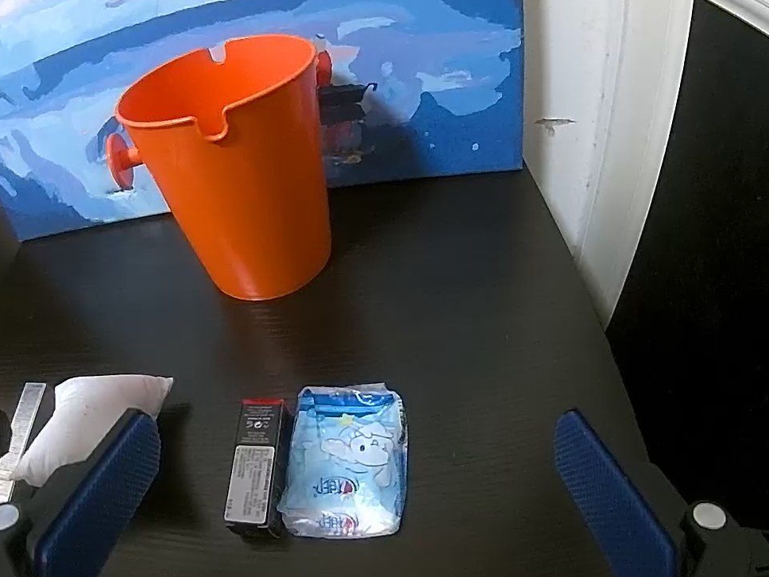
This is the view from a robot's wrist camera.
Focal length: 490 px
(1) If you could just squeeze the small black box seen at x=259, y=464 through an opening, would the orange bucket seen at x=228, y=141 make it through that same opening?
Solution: no
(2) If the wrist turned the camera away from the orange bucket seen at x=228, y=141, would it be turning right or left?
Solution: right
